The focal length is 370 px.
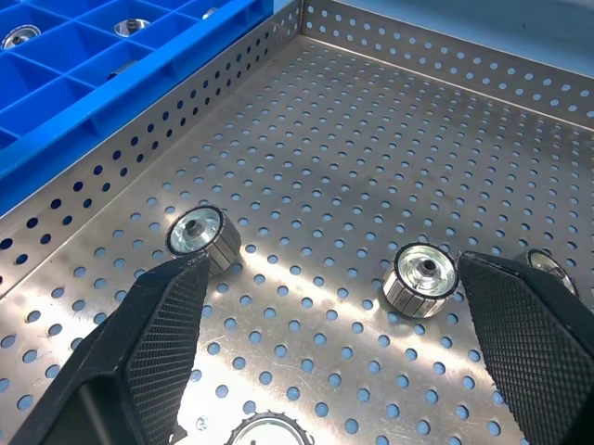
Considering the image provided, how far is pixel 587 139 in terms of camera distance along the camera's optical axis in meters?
0.339

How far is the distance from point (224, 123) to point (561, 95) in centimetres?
31.4

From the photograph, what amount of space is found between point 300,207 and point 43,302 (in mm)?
167

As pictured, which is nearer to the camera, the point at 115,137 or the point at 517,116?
the point at 115,137

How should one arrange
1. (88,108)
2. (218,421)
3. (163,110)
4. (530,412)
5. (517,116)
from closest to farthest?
(530,412)
(218,421)
(88,108)
(163,110)
(517,116)

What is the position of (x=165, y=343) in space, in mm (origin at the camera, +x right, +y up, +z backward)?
(-24, -23, -71)

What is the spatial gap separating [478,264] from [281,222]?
0.565 feet

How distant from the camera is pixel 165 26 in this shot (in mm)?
327

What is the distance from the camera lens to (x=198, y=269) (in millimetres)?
93

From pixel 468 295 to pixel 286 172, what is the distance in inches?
8.00

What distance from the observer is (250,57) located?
1.122ft

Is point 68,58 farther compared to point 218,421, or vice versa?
point 68,58

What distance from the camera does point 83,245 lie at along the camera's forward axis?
23.0cm

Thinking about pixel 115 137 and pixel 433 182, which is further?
pixel 433 182

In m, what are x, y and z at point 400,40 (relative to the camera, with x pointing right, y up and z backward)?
(0.111, 0.184, -0.369)

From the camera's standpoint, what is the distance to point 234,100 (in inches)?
13.17

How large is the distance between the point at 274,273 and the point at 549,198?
22.8cm

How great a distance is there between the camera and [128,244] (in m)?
0.234

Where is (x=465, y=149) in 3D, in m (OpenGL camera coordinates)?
(0.151, 0.063, -0.317)

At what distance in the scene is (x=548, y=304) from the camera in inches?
2.68

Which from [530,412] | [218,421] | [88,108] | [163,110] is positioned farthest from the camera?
[163,110]

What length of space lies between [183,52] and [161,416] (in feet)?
0.848

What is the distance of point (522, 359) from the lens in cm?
7.4
